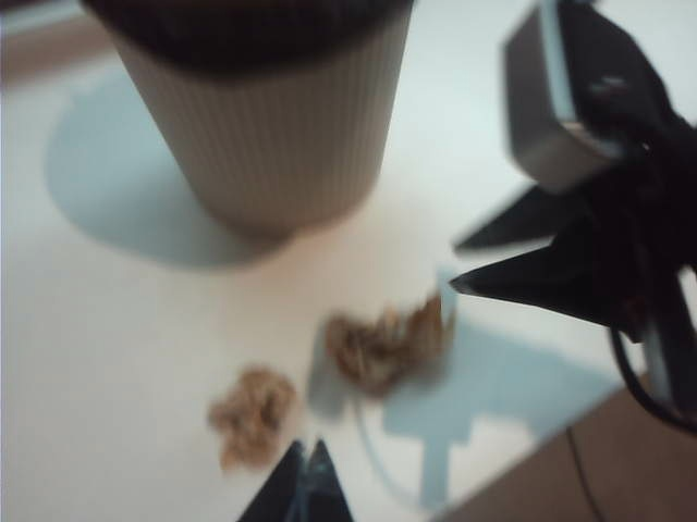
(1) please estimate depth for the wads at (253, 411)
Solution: The camera is 0.335 meters from the wads at (253, 411).
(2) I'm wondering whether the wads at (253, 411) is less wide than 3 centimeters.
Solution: no
